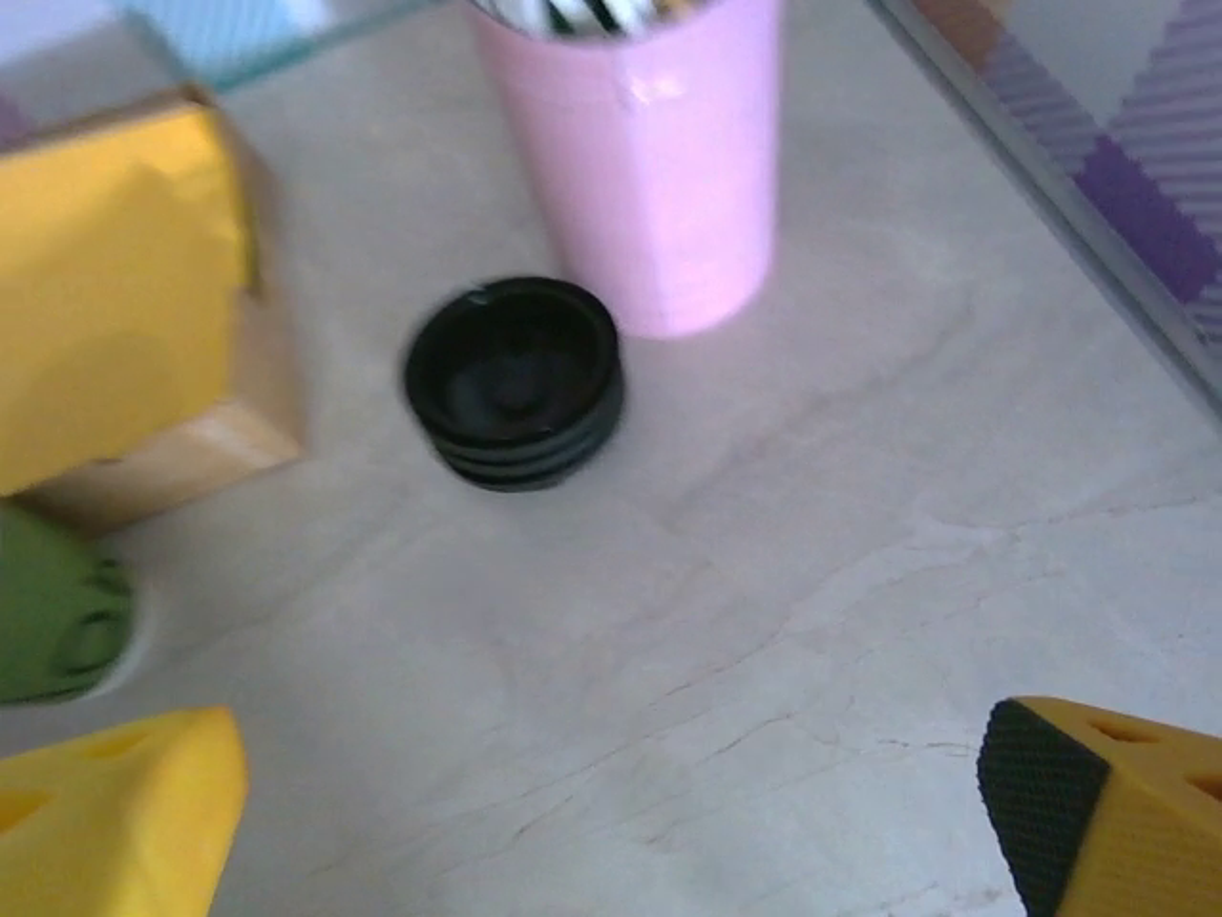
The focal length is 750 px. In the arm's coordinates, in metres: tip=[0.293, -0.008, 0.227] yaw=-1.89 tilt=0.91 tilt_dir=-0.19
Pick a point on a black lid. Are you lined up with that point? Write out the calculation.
Black lid: at (512, 383)
Spot straight below the gripper: (701, 789)
Gap right in the picture ≈ -0.067 m
Gap up in the picture ≈ 0.156 m
Picture right, in the arm's axes = (cos(yaw), sin(yaw)) = (cos(-1.89), sin(-1.89)) = (-0.314, -0.949)
Picture up, in the arm's axes = (-sin(yaw), cos(yaw)) = (0.949, -0.314)
Move = gap right * picture right + gap up * picture up = -0.067 * (-0.314, -0.949) + 0.156 * (0.949, -0.314) = (0.169, 0.015) m
Goal = tip + move = (0.293, -0.008) + (0.169, 0.015) = (0.462, 0.007) m
Distance to move = sqrt(0.169^2 + 0.015^2) = 0.170 m
Lined up (within 0.02 m)? 0.170 >= 0.02, so no
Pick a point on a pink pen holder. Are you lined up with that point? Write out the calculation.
Pink pen holder: at (640, 165)
Spot straight below the gripper: (701, 789)
Gap right in the picture ≈ -0.002 m
Gap up in the picture ≈ 0.186 m
Picture right, in the arm's axes = (cos(yaw), sin(yaw)) = (cos(-1.89), sin(-1.89)) = (-0.314, -0.949)
Picture up, in the arm's axes = (-sin(yaw), cos(yaw)) = (0.949, -0.314)
Move = gap right * picture right + gap up * picture up = -0.002 * (-0.314, -0.949) + 0.186 * (0.949, -0.314) = (0.177, -0.057) m
Goal = tip + move = (0.293, -0.008) + (0.177, -0.057) = (0.470, -0.065) m
Distance to move = sqrt(0.177^2 + (-0.057)^2) = 0.186 m
Lined up (within 0.02 m)? 0.186 >= 0.02, so no
